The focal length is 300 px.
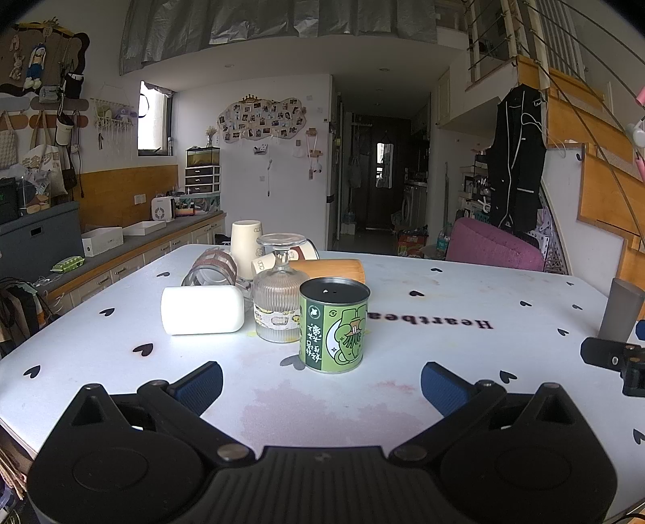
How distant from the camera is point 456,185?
7.662 ft

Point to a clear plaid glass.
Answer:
[212,268]

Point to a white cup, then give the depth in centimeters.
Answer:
(202, 309), 33.6 centimeters

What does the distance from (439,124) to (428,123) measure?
654 mm

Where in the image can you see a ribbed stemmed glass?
(278, 298)

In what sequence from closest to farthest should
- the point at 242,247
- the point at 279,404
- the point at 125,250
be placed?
the point at 279,404, the point at 242,247, the point at 125,250

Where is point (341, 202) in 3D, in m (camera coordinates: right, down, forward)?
(0.255, -1.202, 3.821)

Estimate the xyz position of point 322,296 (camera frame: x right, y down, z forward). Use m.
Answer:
(0.001, 0.001, 0.286)

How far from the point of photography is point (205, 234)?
8.289 ft

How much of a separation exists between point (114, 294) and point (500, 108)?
1589mm

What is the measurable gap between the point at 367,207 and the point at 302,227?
1.852m

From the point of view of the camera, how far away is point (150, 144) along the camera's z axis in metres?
2.347

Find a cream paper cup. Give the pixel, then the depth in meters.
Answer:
(245, 248), 0.513 meters

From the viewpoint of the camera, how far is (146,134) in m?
2.236

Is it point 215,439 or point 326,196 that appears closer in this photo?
point 215,439

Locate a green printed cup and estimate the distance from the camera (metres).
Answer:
(335,325), 0.280 metres

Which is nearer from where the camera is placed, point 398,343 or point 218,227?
point 398,343

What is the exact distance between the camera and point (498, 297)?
502 millimetres

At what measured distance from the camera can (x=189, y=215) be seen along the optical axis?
8.296 feet

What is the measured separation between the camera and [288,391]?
0.901 ft

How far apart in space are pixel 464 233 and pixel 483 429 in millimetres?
1444

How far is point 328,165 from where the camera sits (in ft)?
8.631
